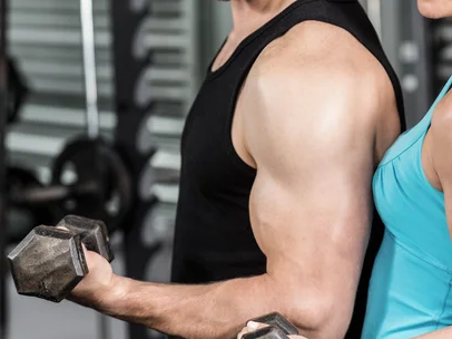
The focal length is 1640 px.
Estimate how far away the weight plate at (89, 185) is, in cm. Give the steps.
Endpoints: (109, 144), (109, 231)
True size ≈ 22.3 cm
Apparent size = 231 − 144 = 87 px
Depth = focal length × true size / apparent size = 1640 × 22.3 / 87 = 420.4 cm
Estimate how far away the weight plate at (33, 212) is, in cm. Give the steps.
Endpoints: (13, 165), (14, 243)
True size ≈ 21.0 cm
Apparent size = √((14 − 13)² + (243 − 165)²) = 78 px
Depth = focal length × true size / apparent size = 1640 × 21.0 / 78 = 441.5 cm
